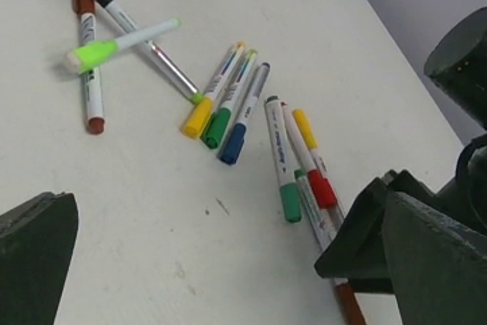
**Figure out whether the green-ended pen at pixel column 88, row 55 lies left or right of the hand.**
Left, as far as I can tell.

**From the tips of the fingers, how far forward along the approach axis is the green-ended pen at pixel column 88, row 55? [meters] Roughly is fine.**
Estimated 0.18 m.

